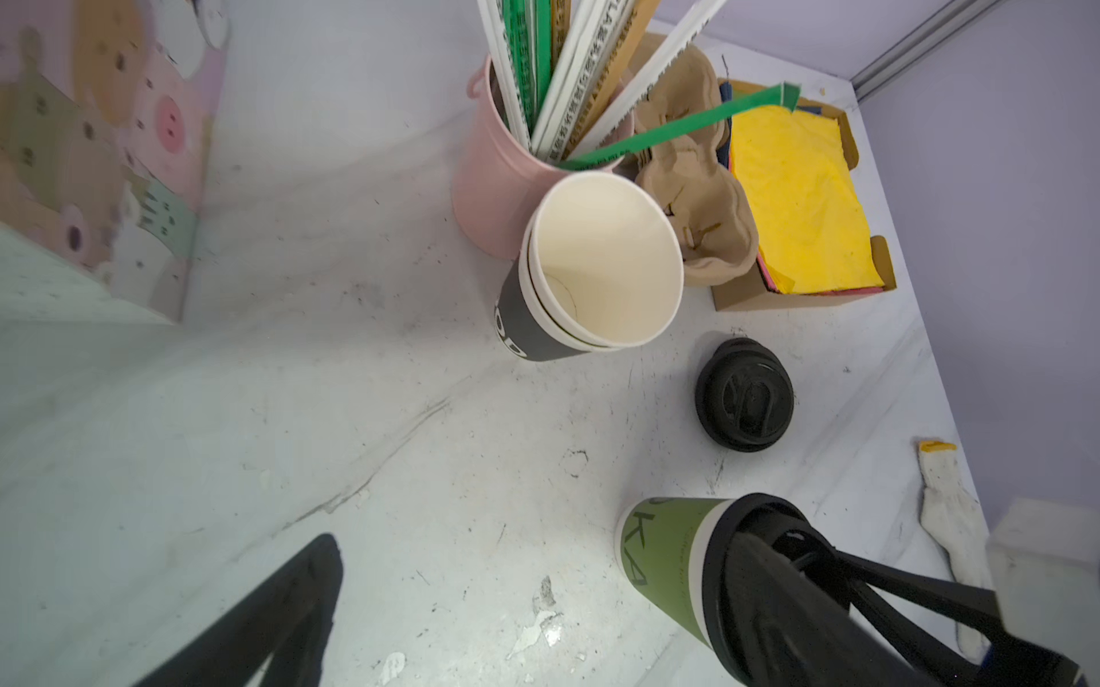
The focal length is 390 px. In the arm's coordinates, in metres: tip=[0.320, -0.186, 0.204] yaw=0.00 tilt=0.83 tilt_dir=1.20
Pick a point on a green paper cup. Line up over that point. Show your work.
Green paper cup: pixel (660, 559)
Spot straight below the gripper: (440, 498)
Offset right in the picture ≈ 0.127 m
Offset up in the picture ≈ -0.034 m
Picture right, in the arm's axes = (cos(yaw), sin(yaw)) = (cos(0.00), sin(0.00)) = (1.000, 0.000)
Picture up, in the arm's axes = (-sin(yaw), cos(yaw)) = (0.000, 1.000)
Move = offset right × picture right + offset up × picture up = 0.127 × (1.000, 0.000) + (-0.034) × (0.000, 1.000) = (0.127, -0.034) m
New position = tip + move = (0.320, -0.186) + (0.127, -0.034) = (0.447, -0.220) m
Distance to move = √(0.127² + (-0.034)²) = 0.131 m
Lined up before the move (within 0.02 m)? 0.131 ≥ 0.02, so no
